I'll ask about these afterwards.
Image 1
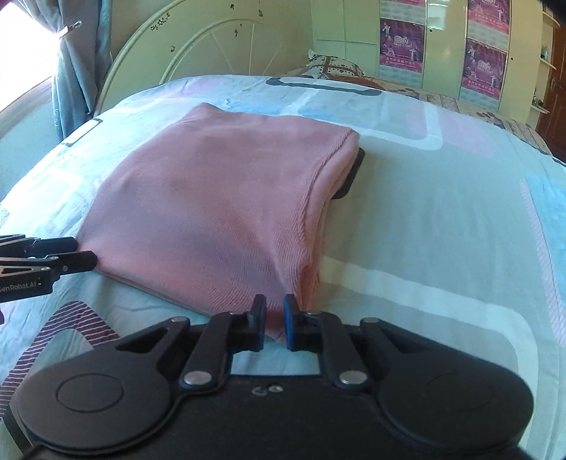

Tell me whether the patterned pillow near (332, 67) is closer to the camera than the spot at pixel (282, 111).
nope

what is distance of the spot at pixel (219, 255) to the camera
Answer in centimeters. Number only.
17.5

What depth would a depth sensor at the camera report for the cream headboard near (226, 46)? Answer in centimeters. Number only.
102.1

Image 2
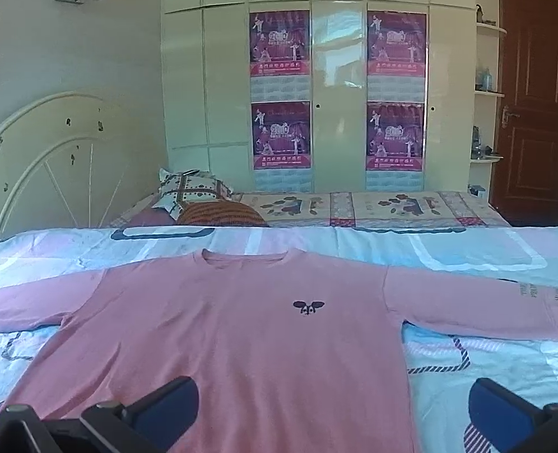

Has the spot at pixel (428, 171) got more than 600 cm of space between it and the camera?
nope

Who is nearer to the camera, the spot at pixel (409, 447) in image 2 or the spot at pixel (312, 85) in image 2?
spot at pixel (409, 447) in image 2

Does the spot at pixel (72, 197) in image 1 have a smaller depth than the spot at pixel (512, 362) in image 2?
yep

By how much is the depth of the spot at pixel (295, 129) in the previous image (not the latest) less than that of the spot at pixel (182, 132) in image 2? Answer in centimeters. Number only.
246.6

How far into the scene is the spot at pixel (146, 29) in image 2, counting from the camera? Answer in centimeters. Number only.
232.5

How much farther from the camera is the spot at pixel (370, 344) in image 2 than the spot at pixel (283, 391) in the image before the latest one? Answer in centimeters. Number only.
43.0

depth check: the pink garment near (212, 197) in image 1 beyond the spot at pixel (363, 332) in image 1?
yep

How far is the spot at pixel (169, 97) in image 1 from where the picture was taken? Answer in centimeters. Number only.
49.7

